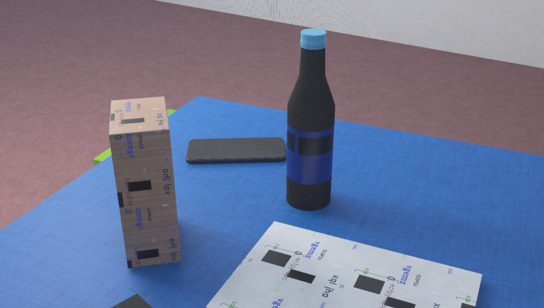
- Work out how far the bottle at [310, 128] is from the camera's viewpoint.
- 720 mm
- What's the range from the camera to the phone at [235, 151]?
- 909 mm
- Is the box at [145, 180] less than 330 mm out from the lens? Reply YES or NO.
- NO
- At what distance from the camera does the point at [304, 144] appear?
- 731 mm
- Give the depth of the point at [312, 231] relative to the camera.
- 715 mm
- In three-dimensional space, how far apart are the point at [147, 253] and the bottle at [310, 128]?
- 242 mm
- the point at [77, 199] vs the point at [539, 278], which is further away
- the point at [77, 199]
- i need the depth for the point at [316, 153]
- 736 mm
